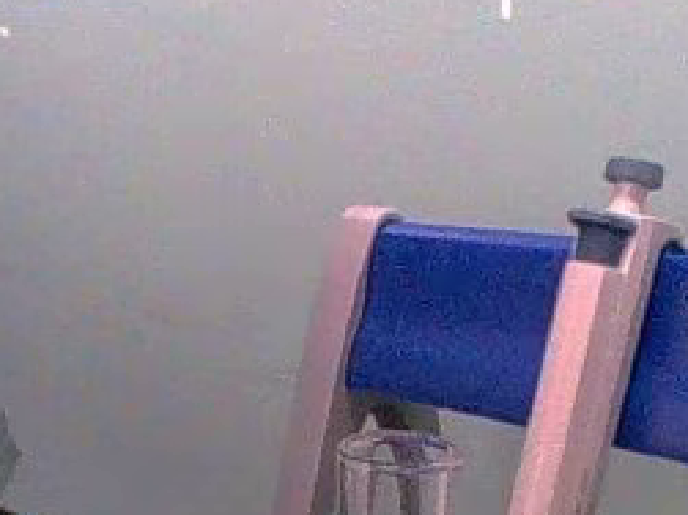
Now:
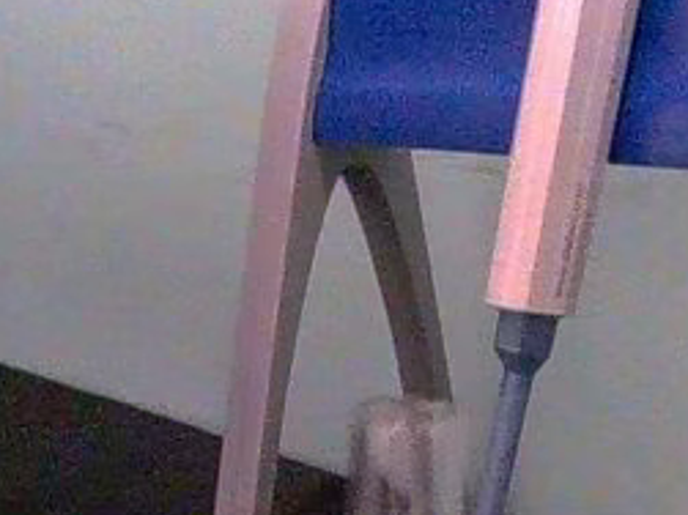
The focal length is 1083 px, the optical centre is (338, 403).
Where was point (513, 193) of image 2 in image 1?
[524, 479]
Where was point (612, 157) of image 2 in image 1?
[616, 442]
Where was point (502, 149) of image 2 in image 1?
[520, 425]
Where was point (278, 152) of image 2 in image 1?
[313, 393]
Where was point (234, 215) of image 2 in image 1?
[264, 411]
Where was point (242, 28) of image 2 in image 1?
[283, 245]
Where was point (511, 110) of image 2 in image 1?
[527, 386]
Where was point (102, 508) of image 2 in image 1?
out of view
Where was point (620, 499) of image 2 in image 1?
out of view
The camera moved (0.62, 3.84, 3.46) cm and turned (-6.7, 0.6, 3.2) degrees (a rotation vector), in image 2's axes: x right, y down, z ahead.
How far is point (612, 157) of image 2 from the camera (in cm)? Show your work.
Same point in image 1: (616, 442)
Lens distortion: small
Corrected for the turn = (616, 442) rotated by (6.7, -0.6, -3.2) degrees = (603, 300)
Shift in y = 300 - 157 = 143 px
Pixels from centre = 300 - 403 = -103 px
Depth = (focal length * move down - pixels from centre * move ahead) / shift = (1083 * 3.84 - (-103) * 3.46) / 143 = (4158.72 - (-356.38)) / 143 = 4515.1 / 143 = 31.6 cm
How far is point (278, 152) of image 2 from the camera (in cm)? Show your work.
Same point in image 1: (313, 393)
Lens distortion: small
Corrected for the turn = (313, 393) rotated by (6.7, -0.6, -3.2) degrees = (297, 267)
Shift in y = 267 - 152 = 115 px
Pixels from centre = 267 - 403 = -136 px
Depth = (focal length * move down - pixels from centre * move ahead) / shift = (1083 * 3.84 - (-136) * 3.46) / 115 = (4158.72 - (-470.56)) / 115 = 4629.28 / 115 = 40.3 cm
